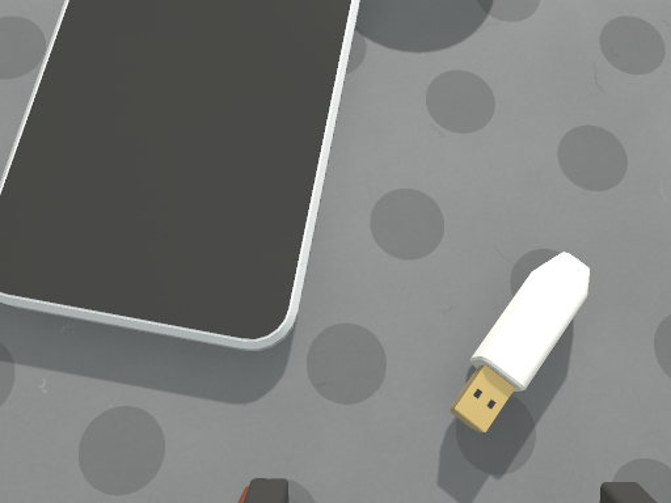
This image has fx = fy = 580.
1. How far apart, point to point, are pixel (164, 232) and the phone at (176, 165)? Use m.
Looks like 0.016 meters.
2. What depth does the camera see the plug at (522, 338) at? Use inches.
Its depth is about 4.9 inches.
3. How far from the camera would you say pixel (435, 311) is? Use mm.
About 137 millimeters.
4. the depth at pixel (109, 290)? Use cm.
I'd say 12.5 centimeters.
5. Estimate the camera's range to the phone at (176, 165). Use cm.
13.3 centimeters.
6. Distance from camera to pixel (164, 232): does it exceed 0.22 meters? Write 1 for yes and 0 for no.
0
